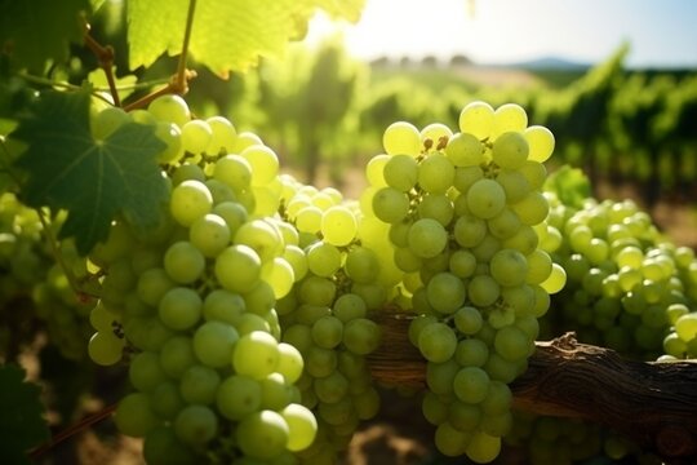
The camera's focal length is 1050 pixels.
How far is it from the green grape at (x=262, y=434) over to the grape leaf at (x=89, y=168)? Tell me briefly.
11.4 cm
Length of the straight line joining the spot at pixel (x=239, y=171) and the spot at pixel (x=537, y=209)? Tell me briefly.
About 12.7 cm apart.
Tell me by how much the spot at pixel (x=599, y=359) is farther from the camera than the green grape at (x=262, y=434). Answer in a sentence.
Depth difference is 9.7 cm.
